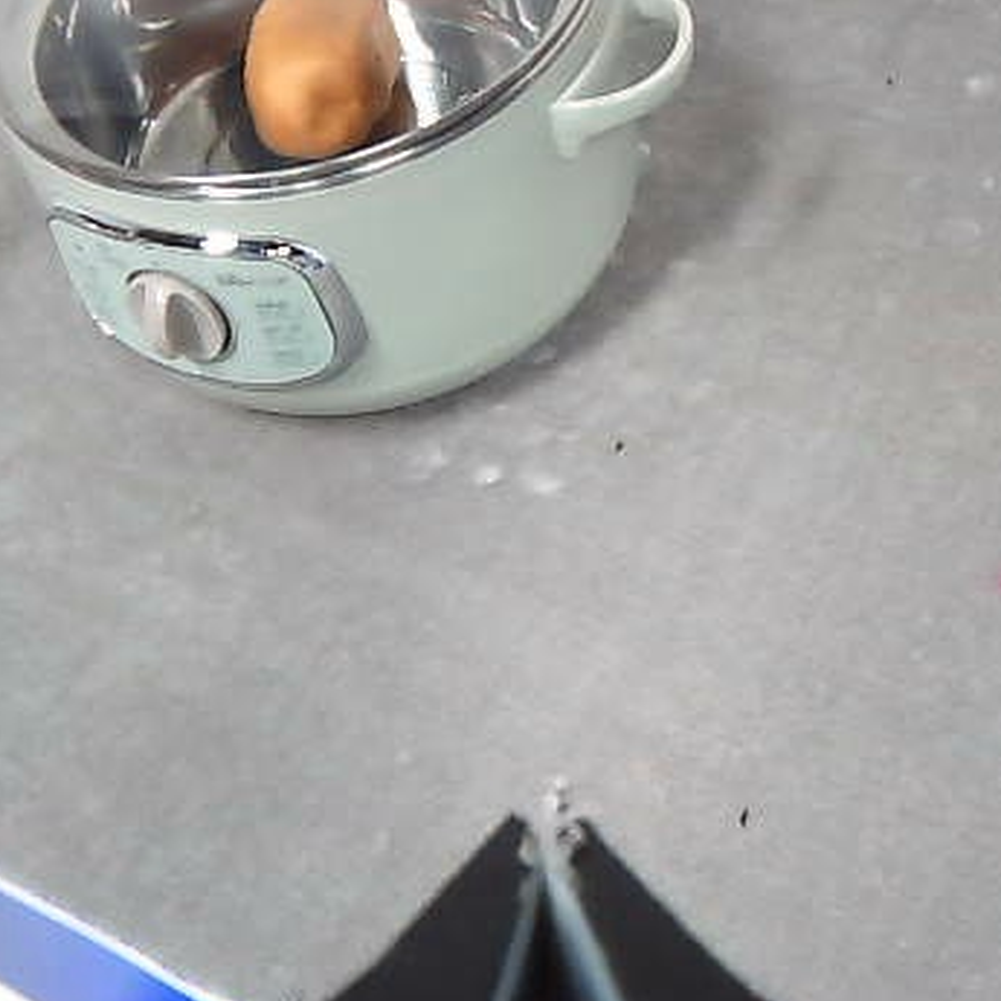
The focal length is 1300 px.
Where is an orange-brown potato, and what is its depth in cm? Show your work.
Pixel: (323, 44)
Opposite edges: (245, 60), (398, 60)
Span in pixels = 398 - 245 = 153 px
Real span ≈ 6.4 cm
Depth = focal length × real span / span in pixels = 1300 × 6.4 / 153 = 54.4 cm
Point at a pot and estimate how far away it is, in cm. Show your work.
Pixel: (349, 282)
Opposite edges: (18, 156), (642, 156)
Span in pixels = 642 - 18 = 624 px
Real span ≈ 23.1 cm
Depth = focal length × real span / span in pixels = 1300 × 23.1 / 624 = 48.1 cm
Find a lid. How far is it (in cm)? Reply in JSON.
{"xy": [111, 30], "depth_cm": 53.3}
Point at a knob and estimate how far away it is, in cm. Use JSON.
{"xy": [181, 320], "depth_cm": 47.1}
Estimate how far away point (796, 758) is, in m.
0.451
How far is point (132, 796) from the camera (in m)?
0.474
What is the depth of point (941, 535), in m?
0.488
